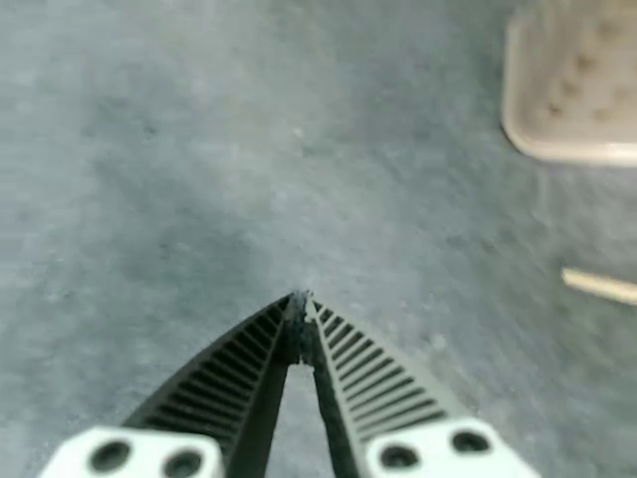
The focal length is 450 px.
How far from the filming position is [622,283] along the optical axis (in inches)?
7.04

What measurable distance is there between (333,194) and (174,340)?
0.101m

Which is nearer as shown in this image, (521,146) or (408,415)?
(408,415)

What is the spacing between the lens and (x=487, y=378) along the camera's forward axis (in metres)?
0.179

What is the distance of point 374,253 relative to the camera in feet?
0.656

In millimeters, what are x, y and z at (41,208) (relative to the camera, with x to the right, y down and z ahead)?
(-148, -16, 241)

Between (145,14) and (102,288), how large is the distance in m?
0.151

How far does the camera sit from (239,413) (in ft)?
0.290

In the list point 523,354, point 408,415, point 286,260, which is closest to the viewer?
point 408,415

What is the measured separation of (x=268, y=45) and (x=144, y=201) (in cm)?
10.2

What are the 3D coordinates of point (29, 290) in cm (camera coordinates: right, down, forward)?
(-14.9, 2.7, 23.3)

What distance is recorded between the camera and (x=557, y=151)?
0.635ft

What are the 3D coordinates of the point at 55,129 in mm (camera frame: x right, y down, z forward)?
(-145, -60, 248)

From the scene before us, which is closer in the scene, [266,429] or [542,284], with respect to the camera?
[266,429]

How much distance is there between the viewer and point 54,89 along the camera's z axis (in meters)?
0.253

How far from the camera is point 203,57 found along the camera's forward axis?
238 mm

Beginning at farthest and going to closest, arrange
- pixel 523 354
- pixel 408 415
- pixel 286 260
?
pixel 286 260 > pixel 523 354 > pixel 408 415

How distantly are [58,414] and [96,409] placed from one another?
0.068 ft

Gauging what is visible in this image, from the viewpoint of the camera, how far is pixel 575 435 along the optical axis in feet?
0.556

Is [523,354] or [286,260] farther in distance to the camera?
[286,260]

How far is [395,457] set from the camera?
0.075 m

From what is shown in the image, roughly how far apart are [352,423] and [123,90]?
0.226 metres

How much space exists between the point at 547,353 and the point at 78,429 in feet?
0.692
